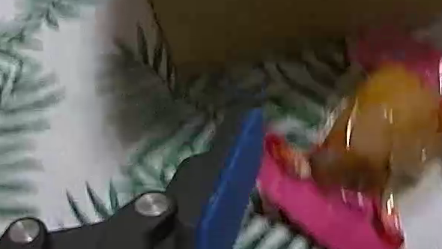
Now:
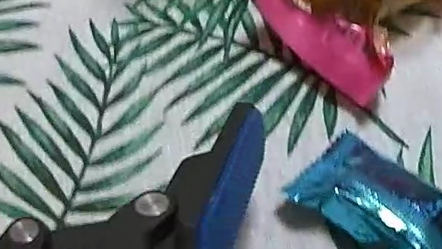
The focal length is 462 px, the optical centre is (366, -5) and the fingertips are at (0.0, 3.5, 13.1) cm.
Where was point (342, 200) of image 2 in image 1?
out of view
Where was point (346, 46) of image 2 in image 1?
[354, 221]
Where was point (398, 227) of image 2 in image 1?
out of view
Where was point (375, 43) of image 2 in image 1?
[384, 216]
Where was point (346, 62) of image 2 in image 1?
[355, 237]
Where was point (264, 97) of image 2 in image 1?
out of view
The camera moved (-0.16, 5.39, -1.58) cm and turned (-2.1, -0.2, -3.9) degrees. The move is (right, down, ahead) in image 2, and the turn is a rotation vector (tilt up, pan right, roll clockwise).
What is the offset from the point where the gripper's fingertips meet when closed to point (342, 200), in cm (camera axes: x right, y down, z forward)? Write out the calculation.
In image 1: out of view, so can't triangulate
Depth ≈ 12.5 cm
Right of the camera ≈ -0.7 cm
Down from the camera ≈ 6.0 cm
From the fingertips = (right, down, depth) - fingertips = (-0.7, 6.0, 12.5) - (0.0, 3.5, 13.1) = (-0.7, 2.5, -0.6) cm
Would the fingertips close on that exact spot? no
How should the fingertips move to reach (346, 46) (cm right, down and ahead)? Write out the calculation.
In image 1: (354, 221)
Lens distortion: too large to triangulate
Depth ≈ 16.6 cm
Right of the camera = (x - centre x) · depth / focal length = (346 - 366) · 16.6 / 462 = -0.7 cm
Down from the camera = (y - centre y) · depth / focal length = (46 - (-5)) · 16.6 / 462 = 1.8 cm
From the fingertips = (right, down, depth) - fingertips = (-0.7, 1.8, 16.6) - (0.0, 3.5, 13.1) = (-0.7, -1.7, 3.5) cm
Would the fingertips close on that exact spot? no
